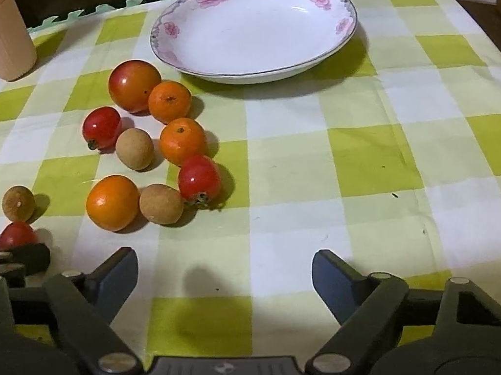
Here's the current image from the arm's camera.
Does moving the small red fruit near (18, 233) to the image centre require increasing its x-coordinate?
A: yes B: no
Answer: A
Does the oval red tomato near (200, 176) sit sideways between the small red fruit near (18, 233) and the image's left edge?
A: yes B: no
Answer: B
